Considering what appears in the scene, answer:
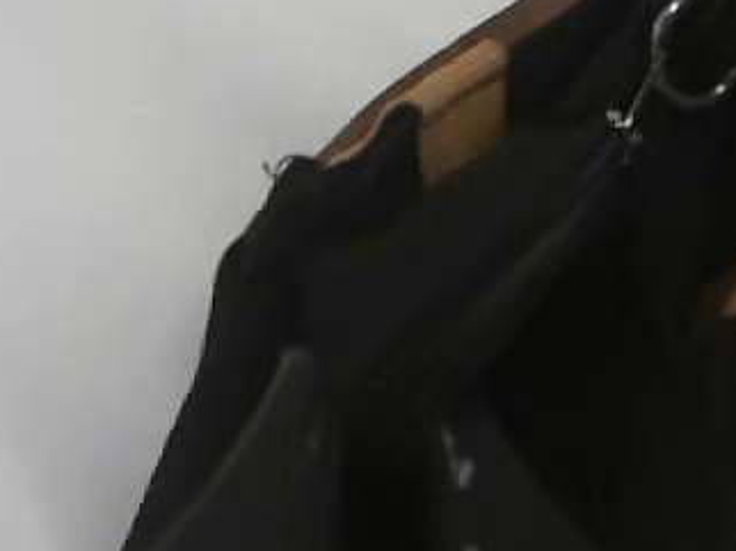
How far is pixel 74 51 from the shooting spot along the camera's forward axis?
0.464 m

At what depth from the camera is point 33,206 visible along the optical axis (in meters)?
0.413

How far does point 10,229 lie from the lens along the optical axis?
406 mm

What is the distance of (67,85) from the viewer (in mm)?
452

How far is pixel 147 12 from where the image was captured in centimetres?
48.1

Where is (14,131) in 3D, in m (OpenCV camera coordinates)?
(-0.138, -0.056, 0.434)

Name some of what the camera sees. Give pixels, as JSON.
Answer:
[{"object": "zipper", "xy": [622, 147]}]

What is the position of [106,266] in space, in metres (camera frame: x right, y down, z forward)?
(-0.093, -0.003, 0.400)

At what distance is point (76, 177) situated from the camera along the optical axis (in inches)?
16.66

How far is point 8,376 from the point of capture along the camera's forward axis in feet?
1.221

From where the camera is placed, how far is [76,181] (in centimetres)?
42.2
